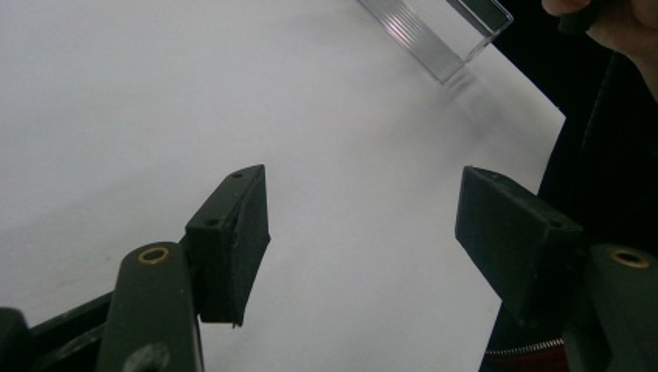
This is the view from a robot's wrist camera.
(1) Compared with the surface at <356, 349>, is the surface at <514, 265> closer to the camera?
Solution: Yes.
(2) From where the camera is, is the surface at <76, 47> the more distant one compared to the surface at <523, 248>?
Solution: Yes.
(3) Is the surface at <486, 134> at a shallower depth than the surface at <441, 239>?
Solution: No.
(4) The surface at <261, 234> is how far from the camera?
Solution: Depth: 10 cm.
